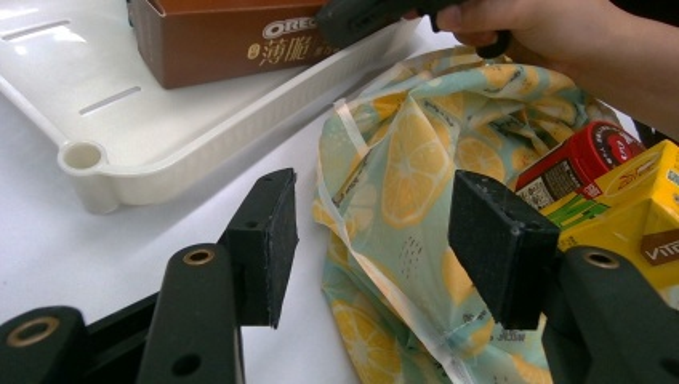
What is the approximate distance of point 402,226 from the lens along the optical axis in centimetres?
14.1

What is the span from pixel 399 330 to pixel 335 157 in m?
0.09

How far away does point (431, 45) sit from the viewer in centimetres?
34.9

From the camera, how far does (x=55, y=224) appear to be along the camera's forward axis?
0.514 ft

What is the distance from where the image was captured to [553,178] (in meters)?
0.23

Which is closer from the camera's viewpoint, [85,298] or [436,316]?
[436,316]

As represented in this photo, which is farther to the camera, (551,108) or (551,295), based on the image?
(551,108)

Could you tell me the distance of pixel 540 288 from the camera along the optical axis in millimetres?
74

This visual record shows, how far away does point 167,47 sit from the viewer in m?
0.18

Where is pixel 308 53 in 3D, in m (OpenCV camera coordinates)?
(-0.021, -0.099, 0.250)

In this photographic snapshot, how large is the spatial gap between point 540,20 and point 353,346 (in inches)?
9.08

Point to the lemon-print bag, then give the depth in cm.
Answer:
(417, 168), 13.8 cm

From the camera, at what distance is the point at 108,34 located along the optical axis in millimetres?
217

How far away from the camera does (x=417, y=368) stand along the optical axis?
0.16m

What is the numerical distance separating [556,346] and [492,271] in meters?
0.02

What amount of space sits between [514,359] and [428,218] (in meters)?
0.06

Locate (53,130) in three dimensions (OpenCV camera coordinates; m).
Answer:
(-0.115, -0.025, 0.140)

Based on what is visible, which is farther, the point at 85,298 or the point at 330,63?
the point at 330,63
